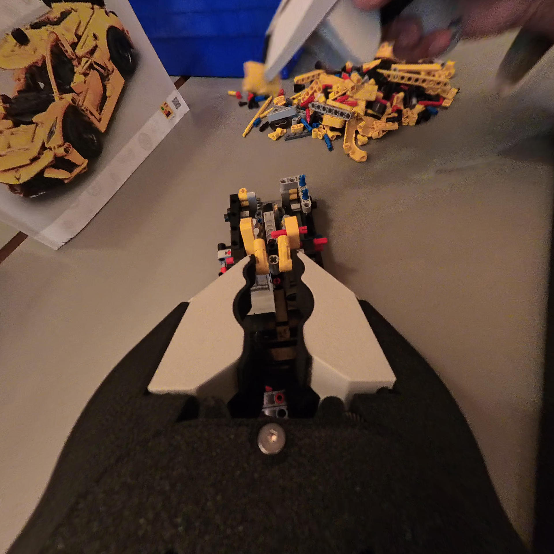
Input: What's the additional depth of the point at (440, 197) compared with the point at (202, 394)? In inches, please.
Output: 6.2
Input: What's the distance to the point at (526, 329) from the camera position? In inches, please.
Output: 6.4
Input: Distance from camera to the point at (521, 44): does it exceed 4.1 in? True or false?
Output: True
